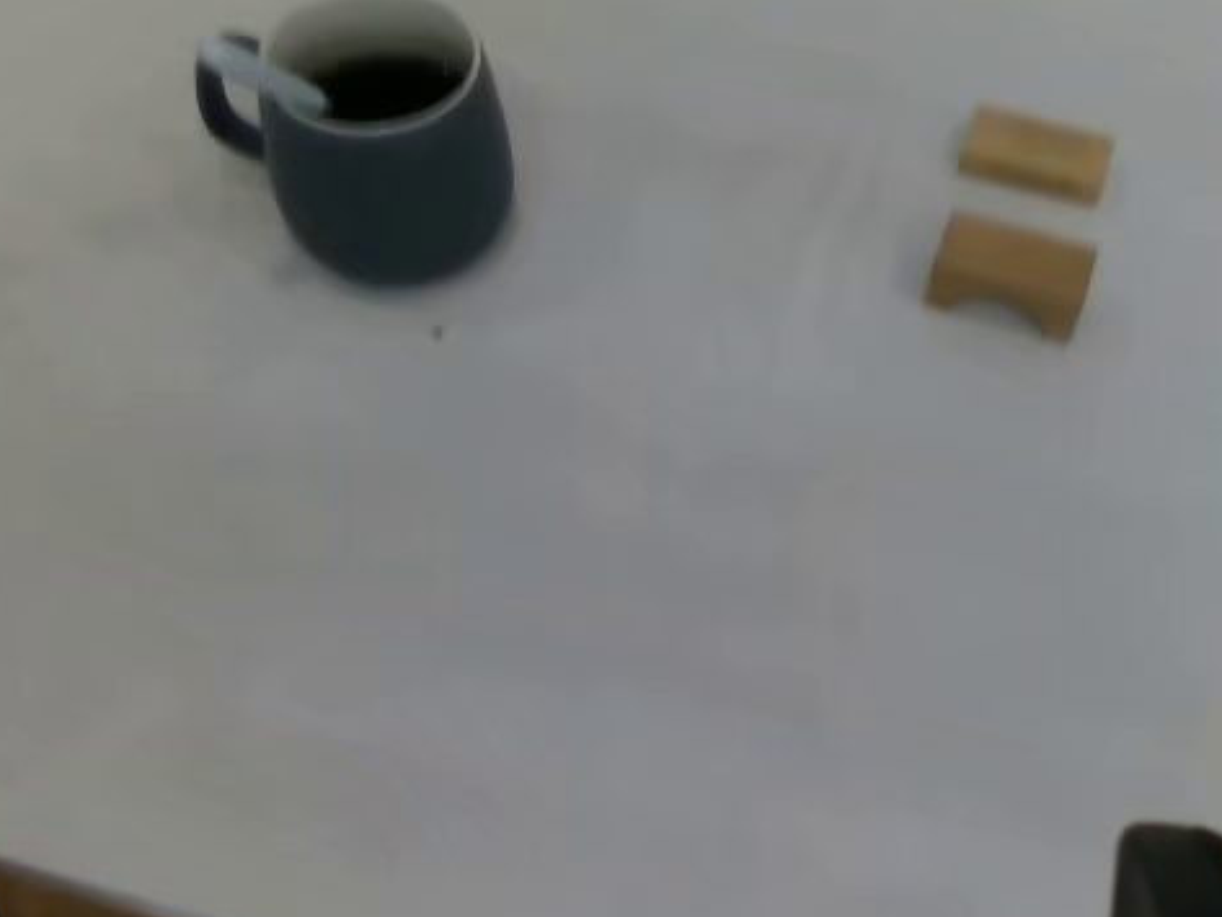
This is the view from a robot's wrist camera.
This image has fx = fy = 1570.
Query: What does the cup measure across? Answer in mm. A rough figure will do. Leave out the unit.
Result: 91
Query: What size is the flat block along its longest edge? Answer in mm. A rough figure will do. Leave out the unit.
Result: 63
Query: Which is farther out, the cup or the flat block?
Result: flat block
